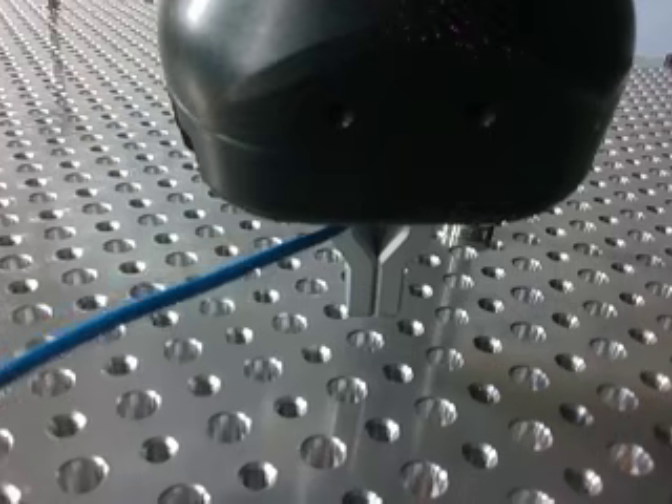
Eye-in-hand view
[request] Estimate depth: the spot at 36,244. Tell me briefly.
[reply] 18.7 cm from the camera.
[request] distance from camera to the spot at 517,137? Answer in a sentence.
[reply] That's 8.9 cm.
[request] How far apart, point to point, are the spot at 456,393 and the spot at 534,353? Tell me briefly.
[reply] Looks like 2.9 cm.
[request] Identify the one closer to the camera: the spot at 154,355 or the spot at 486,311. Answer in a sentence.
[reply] The spot at 154,355 is closest.
